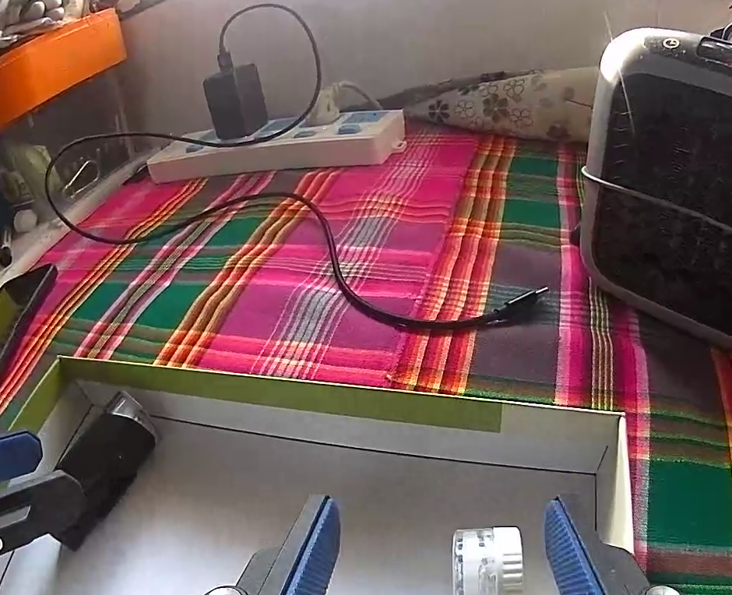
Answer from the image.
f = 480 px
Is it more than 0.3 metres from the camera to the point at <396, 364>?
no

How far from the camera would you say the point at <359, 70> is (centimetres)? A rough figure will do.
approx. 46 centimetres

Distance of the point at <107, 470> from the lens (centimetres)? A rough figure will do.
approx. 16 centimetres

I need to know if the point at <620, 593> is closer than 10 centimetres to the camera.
yes

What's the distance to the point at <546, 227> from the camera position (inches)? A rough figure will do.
approx. 11 inches

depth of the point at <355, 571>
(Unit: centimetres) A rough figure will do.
approx. 13 centimetres

